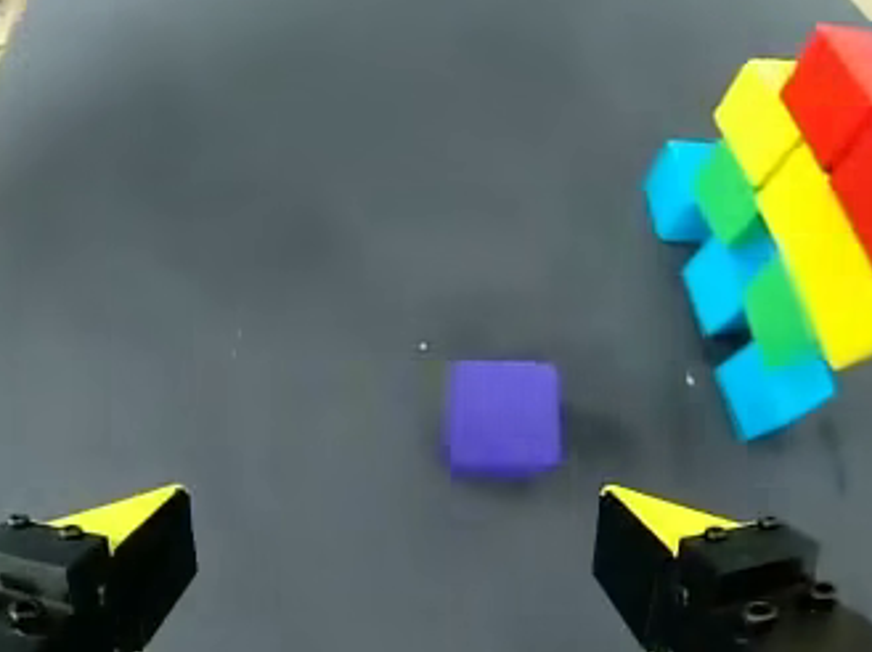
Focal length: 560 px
Which direction in the image, down or up, should the green cube at (x=724, y=197) be moved toward the purple cube at (x=499, y=404)?

down

Is the width of the purple cube at (x=499, y=404) smaller than 1.7 centimeters?

no

Which way, left or right, should the purple cube at (x=499, y=404) be dragged across the image to reach the green cube at (x=724, y=197)?

right

The purple cube at (x=499, y=404) is the target. Which way does the yellow cube at (x=759, y=131) have to move in the image to reach it, right or left?

left

Hey, in this wrist-cam shot, is the yellow cube at (x=759, y=131) down or up from the purple cube at (x=499, y=404)?

up

